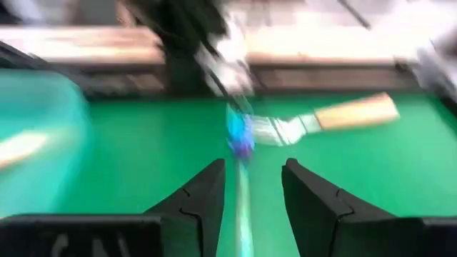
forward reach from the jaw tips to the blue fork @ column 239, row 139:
15 cm.
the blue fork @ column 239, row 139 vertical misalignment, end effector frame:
Down 5 cm.
